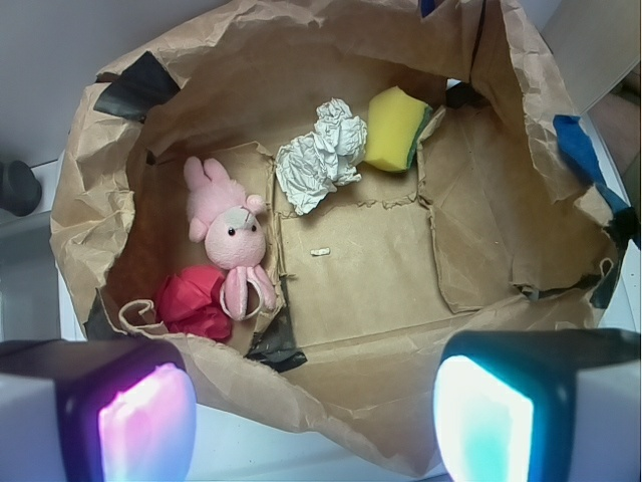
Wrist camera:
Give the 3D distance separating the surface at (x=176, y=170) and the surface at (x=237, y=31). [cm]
11.4 cm.
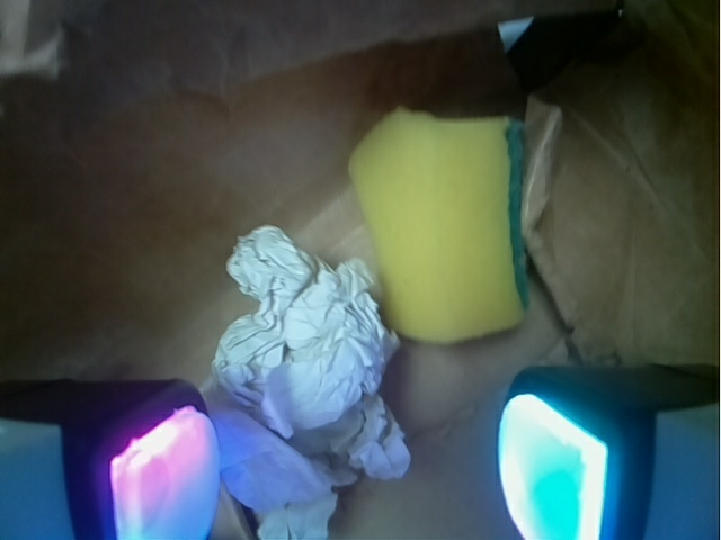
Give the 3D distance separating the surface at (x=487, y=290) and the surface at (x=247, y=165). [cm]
7.3 cm.
